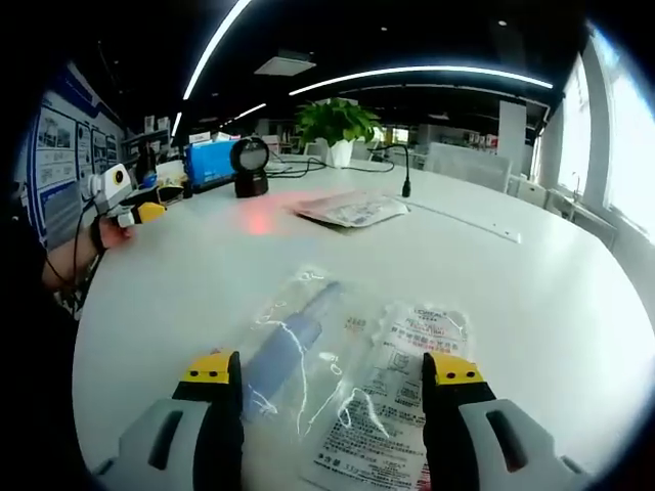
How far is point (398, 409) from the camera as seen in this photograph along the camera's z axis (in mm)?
90

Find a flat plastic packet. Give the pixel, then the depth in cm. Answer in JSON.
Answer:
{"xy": [343, 384], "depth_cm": 10.6}

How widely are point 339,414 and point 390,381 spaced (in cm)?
3.6

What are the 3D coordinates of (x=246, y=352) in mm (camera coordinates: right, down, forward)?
(-61, 65, 121)

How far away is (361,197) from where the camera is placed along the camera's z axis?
381 millimetres

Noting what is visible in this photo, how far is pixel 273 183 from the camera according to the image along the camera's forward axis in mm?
568

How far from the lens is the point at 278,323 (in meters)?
0.146

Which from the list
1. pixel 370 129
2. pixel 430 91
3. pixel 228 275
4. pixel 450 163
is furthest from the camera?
pixel 430 91

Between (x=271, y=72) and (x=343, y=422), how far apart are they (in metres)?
4.897

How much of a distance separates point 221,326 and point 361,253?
16.1 cm

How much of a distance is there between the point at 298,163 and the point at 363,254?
3.073 feet

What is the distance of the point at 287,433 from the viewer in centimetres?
7.7

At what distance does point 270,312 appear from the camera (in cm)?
15.5

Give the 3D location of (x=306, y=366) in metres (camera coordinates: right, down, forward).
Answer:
(-0.020, 0.068, 0.116)

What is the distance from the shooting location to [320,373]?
4.41 inches

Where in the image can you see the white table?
(532, 307)

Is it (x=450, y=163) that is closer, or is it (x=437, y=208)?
(x=437, y=208)

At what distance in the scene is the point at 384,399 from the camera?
0.315 ft

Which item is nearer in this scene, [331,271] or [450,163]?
[331,271]
